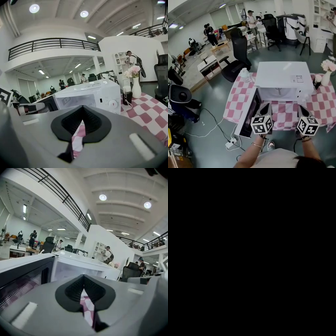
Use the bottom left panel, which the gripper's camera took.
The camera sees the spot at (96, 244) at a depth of 3.21 meters.
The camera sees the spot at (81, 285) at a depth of 0.09 meters.
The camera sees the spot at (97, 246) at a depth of 3.17 meters.
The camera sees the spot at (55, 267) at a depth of 0.20 meters.
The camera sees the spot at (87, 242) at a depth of 3.58 meters.
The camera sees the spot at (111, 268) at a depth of 0.29 meters.
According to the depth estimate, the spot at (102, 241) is 3.13 meters from the camera.
